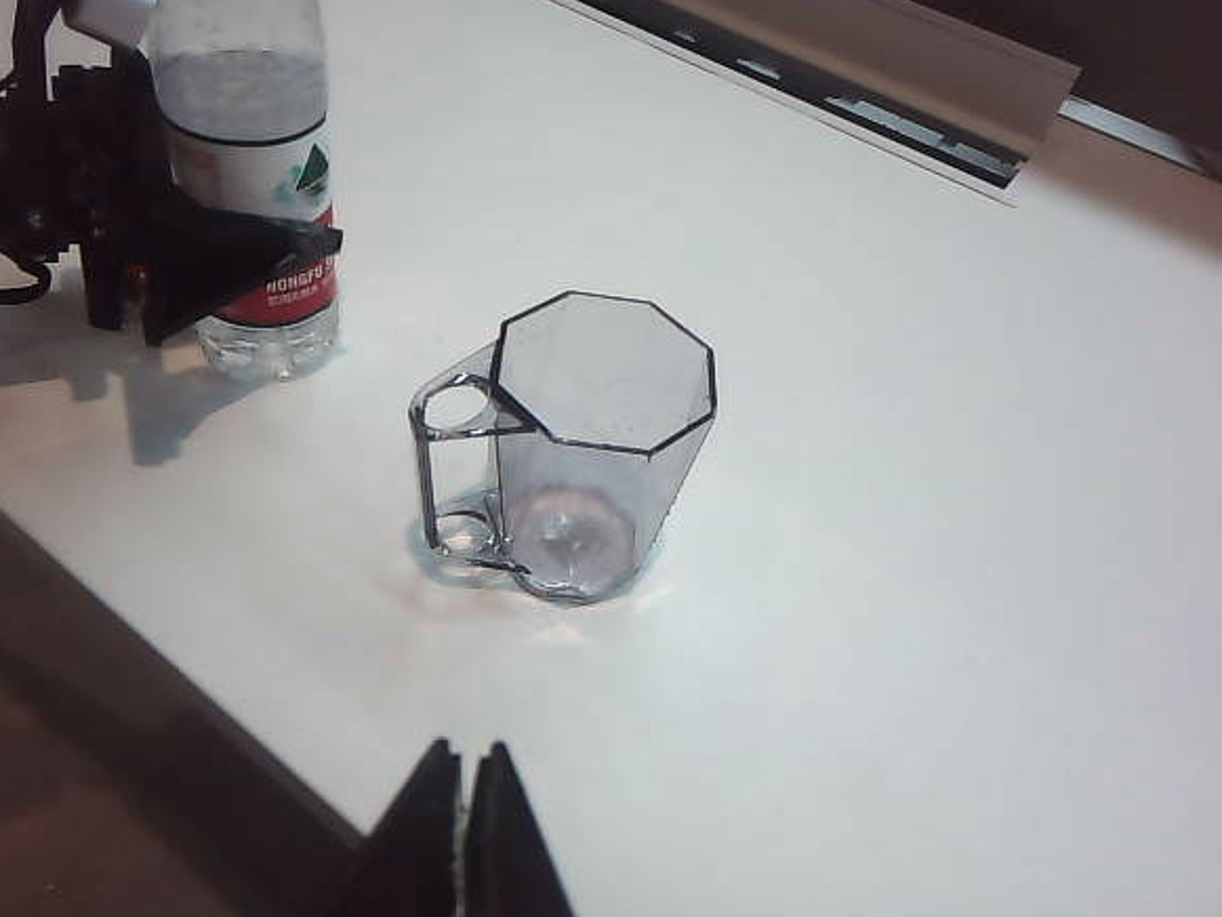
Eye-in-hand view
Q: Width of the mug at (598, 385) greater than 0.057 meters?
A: yes
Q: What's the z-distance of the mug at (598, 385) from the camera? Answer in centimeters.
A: around 37.1 centimeters
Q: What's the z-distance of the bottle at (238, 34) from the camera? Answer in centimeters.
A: around 32.4 centimeters
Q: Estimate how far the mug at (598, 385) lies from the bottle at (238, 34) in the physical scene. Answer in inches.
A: around 6.9 inches
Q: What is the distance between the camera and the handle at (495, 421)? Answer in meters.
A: around 0.318 meters
